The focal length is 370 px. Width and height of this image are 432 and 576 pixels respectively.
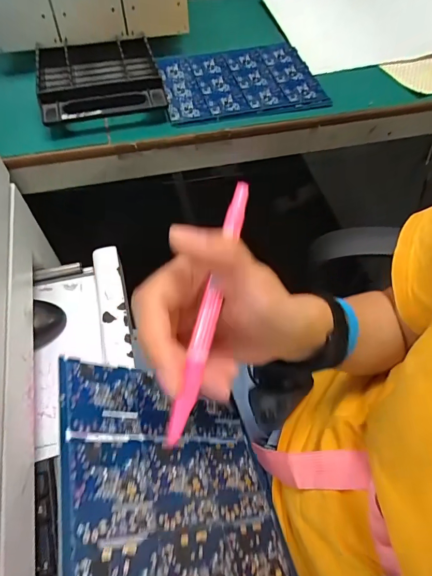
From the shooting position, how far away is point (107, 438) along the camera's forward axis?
7.78 inches

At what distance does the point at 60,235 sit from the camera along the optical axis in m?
0.49

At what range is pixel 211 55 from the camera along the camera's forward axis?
506mm

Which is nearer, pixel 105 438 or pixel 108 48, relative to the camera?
pixel 105 438

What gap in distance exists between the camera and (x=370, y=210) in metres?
0.65

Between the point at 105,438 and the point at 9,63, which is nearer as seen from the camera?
the point at 105,438

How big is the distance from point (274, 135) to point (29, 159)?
0.28 meters

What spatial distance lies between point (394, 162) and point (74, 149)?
47.2cm

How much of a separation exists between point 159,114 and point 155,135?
2.6 cm

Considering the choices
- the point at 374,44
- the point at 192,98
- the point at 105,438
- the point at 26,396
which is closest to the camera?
the point at 105,438

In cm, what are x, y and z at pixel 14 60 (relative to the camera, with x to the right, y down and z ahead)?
(-25.9, -29.1, 47.7)

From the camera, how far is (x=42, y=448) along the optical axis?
345 millimetres

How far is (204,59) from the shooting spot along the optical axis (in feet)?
1.64

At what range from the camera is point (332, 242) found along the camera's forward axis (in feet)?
1.72

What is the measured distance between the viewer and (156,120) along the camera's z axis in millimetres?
430

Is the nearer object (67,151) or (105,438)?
(105,438)

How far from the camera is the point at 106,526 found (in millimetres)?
167

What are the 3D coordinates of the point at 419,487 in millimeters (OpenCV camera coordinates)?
(122, 119, 223)

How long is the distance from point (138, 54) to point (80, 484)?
51.4cm

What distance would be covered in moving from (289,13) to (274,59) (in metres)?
0.24

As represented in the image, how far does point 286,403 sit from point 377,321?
5.34 inches

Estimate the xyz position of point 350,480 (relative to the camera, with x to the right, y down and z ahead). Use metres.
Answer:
(0.117, 0.167, 0.322)

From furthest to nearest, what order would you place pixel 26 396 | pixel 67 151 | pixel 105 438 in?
1. pixel 67 151
2. pixel 26 396
3. pixel 105 438
